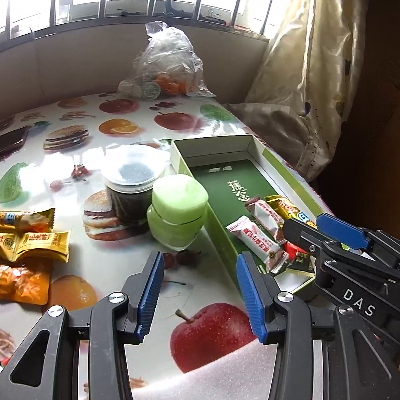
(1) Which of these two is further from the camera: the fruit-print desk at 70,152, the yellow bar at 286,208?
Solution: fruit-print desk
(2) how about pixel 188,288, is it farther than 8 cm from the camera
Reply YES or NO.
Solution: YES.
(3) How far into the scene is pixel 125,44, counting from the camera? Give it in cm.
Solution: 44.2
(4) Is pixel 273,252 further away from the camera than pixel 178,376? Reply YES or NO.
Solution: YES.
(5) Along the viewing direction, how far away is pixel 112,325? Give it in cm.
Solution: 6.0
